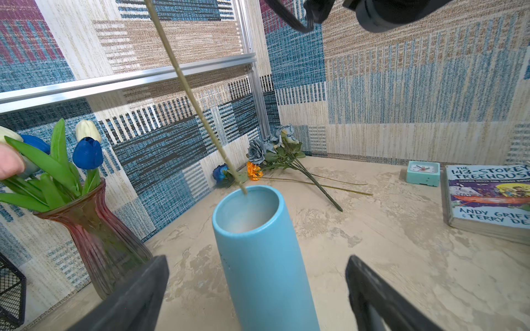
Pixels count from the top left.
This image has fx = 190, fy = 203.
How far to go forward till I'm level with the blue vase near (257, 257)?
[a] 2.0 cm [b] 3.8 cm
[b]
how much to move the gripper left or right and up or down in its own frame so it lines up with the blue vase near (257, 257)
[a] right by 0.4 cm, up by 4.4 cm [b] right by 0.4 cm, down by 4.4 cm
[b]
